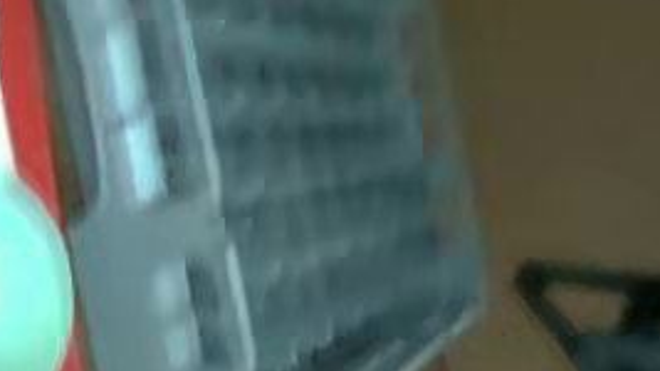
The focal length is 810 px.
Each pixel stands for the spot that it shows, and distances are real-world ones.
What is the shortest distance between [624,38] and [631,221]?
180 mm

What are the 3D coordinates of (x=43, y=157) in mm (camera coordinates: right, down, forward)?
(-158, -15, 431)

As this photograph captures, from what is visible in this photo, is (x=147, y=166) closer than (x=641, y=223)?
Yes

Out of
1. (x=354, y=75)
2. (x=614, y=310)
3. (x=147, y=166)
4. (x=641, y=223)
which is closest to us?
(x=614, y=310)

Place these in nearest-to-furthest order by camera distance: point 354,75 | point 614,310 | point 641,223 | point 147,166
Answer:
point 614,310 → point 147,166 → point 354,75 → point 641,223

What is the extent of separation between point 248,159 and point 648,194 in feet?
1.52

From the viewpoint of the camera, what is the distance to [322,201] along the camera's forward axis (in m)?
0.59

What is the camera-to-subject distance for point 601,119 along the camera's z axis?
82.8cm

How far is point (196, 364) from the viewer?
0.43 meters

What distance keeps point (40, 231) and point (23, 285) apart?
0.097 ft

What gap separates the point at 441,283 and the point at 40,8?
41.9cm

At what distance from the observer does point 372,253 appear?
24.97 inches

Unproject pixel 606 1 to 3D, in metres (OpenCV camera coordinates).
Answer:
(0.270, -0.180, 0.823)

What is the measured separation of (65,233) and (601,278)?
0.29m

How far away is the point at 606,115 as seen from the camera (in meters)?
0.83

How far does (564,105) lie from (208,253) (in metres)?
0.53

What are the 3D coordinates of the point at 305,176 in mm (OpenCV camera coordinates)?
(-19, -5, 572)

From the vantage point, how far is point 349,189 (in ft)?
2.06

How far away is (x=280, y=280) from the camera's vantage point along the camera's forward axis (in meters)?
0.53

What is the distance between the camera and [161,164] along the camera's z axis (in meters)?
0.43

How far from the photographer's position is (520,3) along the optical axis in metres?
0.85

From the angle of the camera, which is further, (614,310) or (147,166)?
(147,166)
